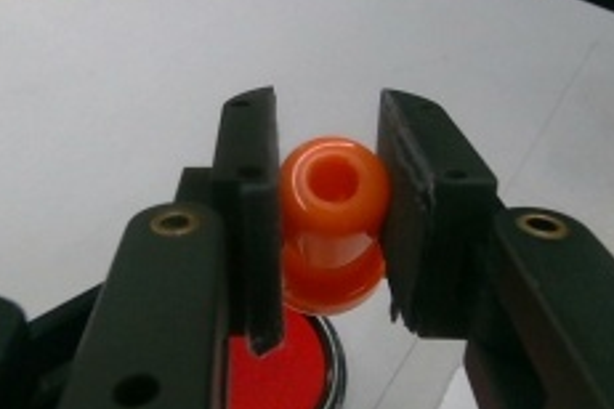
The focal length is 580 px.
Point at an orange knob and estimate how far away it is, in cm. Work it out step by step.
Location: (330, 173)
Opposite edges: (334, 139), (334, 312)
Apparent size = 312 - 139 = 173 px
True size ≈ 3.0 cm
Distance from the camera = focal length × true size / apparent size = 580 × 3.0 / 173 = 10.1 cm
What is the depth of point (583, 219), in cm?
26.6
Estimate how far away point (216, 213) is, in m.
0.077
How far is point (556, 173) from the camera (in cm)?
28.7
